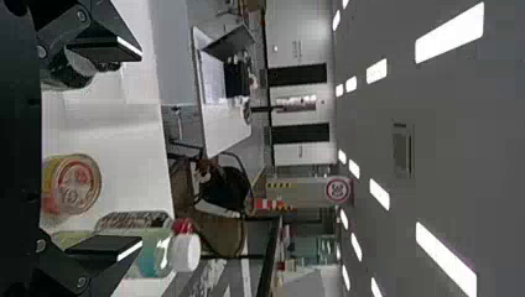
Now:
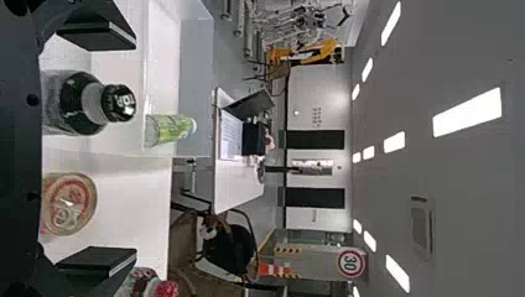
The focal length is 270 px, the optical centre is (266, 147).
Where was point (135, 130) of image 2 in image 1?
[121, 80]
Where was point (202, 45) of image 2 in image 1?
out of view
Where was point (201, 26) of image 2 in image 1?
out of view
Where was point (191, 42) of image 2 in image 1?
out of view
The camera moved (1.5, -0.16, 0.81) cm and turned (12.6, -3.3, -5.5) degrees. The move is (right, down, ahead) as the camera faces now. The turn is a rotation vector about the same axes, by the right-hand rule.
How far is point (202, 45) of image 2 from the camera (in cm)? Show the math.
Match in image 1: out of view, so can't triangulate
Depth ~ 64.4 cm
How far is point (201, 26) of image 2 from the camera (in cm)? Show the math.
Match in image 1: out of view, so can't triangulate
Depth ~ 64.4 cm
